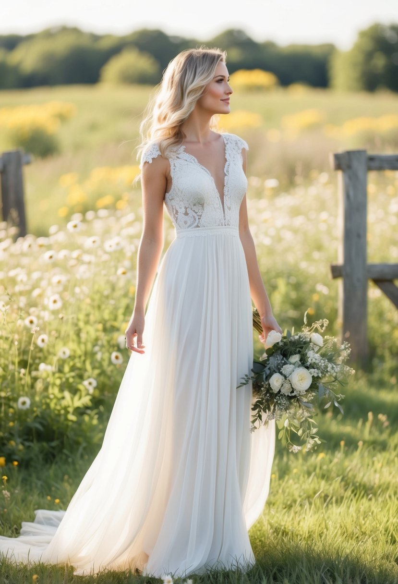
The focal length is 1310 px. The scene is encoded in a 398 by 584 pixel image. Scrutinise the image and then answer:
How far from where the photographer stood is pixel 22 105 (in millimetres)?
55078

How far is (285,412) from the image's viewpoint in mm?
5237

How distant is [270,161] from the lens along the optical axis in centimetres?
2600

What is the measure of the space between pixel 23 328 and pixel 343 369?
10.6 feet

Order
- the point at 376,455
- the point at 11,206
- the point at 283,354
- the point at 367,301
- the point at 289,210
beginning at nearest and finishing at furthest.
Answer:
1. the point at 283,354
2. the point at 376,455
3. the point at 367,301
4. the point at 11,206
5. the point at 289,210

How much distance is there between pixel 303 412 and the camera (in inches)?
209

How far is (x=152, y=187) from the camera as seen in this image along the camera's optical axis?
5.42 meters

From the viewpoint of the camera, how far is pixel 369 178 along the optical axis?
67.4 ft

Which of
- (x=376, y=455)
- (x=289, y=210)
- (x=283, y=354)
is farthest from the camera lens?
(x=289, y=210)

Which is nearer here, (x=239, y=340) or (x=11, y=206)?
(x=239, y=340)

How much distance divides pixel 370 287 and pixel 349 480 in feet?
20.0

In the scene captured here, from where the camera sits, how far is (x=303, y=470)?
7.36m

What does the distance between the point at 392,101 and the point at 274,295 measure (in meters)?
47.1

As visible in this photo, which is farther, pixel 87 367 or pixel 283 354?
pixel 87 367

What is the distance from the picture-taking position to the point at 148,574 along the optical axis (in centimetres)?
524

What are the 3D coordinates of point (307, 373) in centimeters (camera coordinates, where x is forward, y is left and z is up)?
(507, -42, -32)

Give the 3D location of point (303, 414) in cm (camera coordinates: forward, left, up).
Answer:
(531, -42, -50)

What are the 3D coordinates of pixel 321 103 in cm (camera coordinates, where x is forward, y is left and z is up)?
(5594, -526, 808)

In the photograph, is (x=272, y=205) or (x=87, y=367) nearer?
(x=87, y=367)

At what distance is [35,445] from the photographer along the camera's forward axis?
7545 millimetres

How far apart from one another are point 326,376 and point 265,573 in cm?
83

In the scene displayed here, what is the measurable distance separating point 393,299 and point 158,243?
16.9 feet

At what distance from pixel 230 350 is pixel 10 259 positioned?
4956 millimetres
